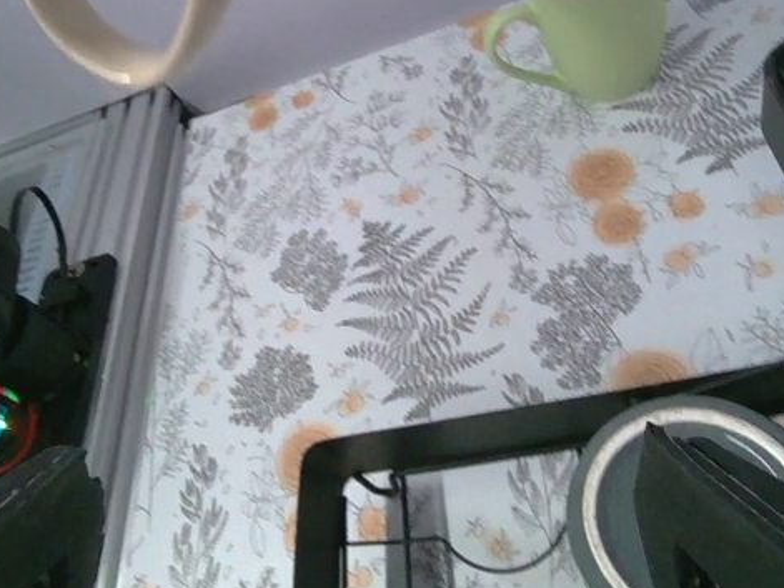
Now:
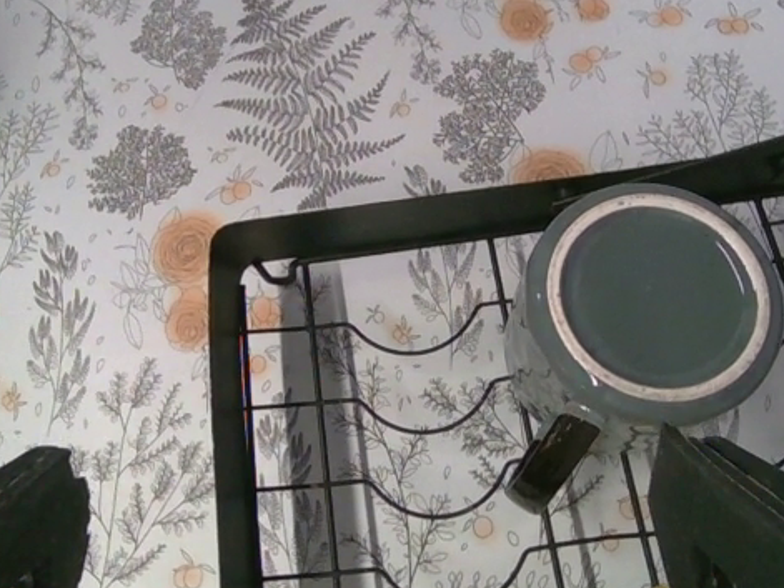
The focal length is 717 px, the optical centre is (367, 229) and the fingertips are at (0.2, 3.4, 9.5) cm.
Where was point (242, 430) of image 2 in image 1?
out of view
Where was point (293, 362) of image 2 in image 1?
[395, 576]
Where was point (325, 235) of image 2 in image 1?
[422, 447]
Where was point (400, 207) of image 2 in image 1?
[489, 419]
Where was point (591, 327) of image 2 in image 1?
[629, 555]
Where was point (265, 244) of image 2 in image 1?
[363, 457]
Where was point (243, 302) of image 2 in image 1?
[345, 514]
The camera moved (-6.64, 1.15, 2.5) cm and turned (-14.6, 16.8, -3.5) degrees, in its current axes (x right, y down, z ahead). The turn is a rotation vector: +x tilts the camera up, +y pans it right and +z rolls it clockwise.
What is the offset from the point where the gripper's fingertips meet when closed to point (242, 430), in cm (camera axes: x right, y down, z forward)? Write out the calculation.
Match in image 1: out of view, so can't triangulate
Estimated depth ≈ 30.4 cm
Right of the camera = (x - centre x) * depth / focal length = (242 - 367) * 30.4 / 717 = -5.3 cm
Down from the camera = (y - centre y) * depth / focal length = (430 - 229) * 30.4 / 717 = 8.5 cm
From the fingertips = (right, down, depth) - fingertips = (-5.3, 8.5, 30.4) - (0.2, 3.4, 9.5) = (-5.5, 5.1, 20.9) cm
Between the fingers? no
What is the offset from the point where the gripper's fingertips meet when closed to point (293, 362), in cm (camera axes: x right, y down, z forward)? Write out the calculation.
Match in image 1: (395, 576)
Lens distortion: small
Corrected for the turn = (395, 576) rotated by (14.6, -16.8, 3.5) degrees = (171, 373)
Shift in x = 171 - 293 = -122 px
Pixels from centre = 171 - 367 = -196 px
Depth = (focal length * move right - pixels from centre * move ahead) / shift = (717 * (-6.64) - (-196) * 2.5) / (-122) = (-4760.88 - (-490)) / (-122) = -4270.88 / (-122) = 35.0 cm
Right of the camera = (x - centre x) * depth / focal length = (293 - 367) * 35.0 / 717 = -3.6 cm
Down from the camera = (y - centre y) * depth / focal length = (362 - 229) * 35.0 / 717 = 6.5 cm
From the fingertips = (right, down, depth) - fingertips = (-3.6, 6.5, 35.0) - (0.2, 3.4, 9.5) = (-3.8, 3.1, 25.5) cm
Between the fingers? no
